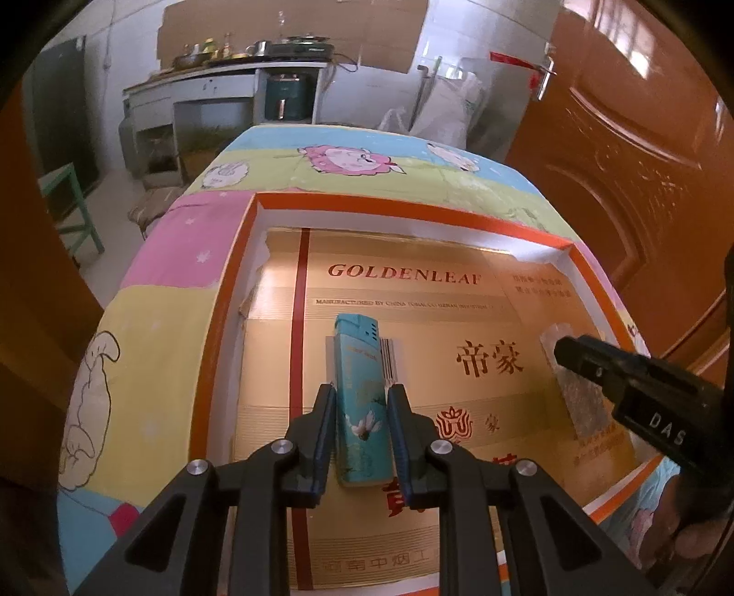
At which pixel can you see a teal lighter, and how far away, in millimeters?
(360, 394), 118 millimeters

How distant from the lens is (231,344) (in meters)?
0.13

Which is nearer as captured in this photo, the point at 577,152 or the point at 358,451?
the point at 358,451

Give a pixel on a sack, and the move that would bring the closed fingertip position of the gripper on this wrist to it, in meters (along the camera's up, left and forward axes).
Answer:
[445, 110], offset (1.014, -0.378, 0.875)

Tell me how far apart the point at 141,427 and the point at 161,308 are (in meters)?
0.07

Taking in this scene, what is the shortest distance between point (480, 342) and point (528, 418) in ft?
0.18

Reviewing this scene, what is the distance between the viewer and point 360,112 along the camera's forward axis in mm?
1476

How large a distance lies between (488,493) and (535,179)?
3.104 ft

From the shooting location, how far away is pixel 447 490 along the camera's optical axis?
0.06 m

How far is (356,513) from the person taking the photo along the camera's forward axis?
0.10 metres

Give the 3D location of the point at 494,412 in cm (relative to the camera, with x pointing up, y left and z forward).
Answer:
(-5.1, -7.2, 13.8)

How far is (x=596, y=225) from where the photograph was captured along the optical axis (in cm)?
49.1

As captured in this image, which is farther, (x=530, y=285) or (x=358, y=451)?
(x=530, y=285)

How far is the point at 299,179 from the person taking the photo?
0.850ft

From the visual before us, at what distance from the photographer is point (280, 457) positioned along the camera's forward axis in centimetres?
7.1

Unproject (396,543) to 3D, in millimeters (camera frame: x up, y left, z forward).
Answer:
(-97, -14, 94)

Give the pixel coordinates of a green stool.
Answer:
(79, 192)

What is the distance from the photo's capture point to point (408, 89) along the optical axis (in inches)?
53.50

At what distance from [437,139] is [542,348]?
1.31 meters

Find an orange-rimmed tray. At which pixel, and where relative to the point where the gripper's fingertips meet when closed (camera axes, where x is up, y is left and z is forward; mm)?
(220, 294), offset (47, 68, -10)

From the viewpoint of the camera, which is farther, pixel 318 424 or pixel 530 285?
pixel 530 285
